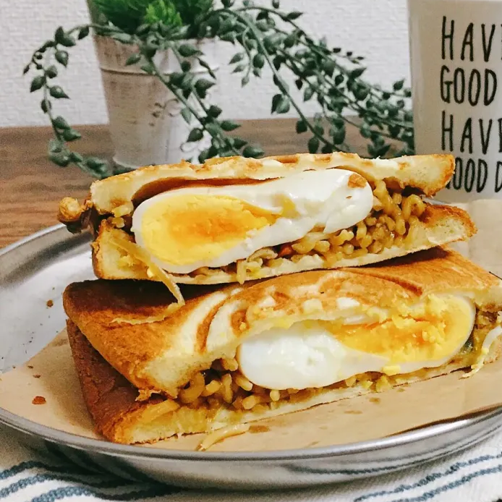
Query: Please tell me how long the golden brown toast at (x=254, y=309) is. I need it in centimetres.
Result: It's about 12.1 centimetres long.
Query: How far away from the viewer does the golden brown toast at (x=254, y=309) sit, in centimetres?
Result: That's 29.6 centimetres.
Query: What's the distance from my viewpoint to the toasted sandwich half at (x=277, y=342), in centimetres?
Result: I'd say 30.2 centimetres.
